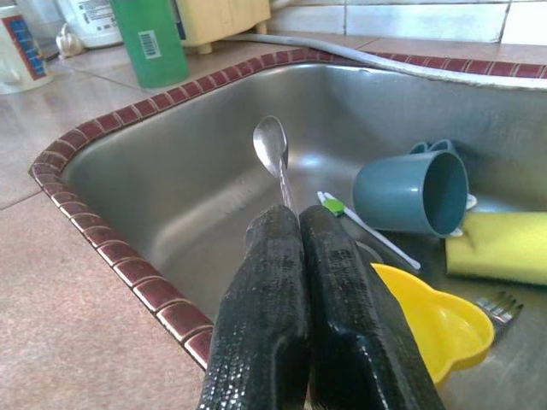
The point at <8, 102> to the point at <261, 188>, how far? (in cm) 33.3 centimetres
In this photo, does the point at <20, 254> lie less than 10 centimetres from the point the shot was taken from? no
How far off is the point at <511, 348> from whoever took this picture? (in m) 0.256 metres
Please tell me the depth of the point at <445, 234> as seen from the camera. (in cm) 31.6 centimetres
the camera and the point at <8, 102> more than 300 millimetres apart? yes
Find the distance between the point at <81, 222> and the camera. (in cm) 19.3 centimetres
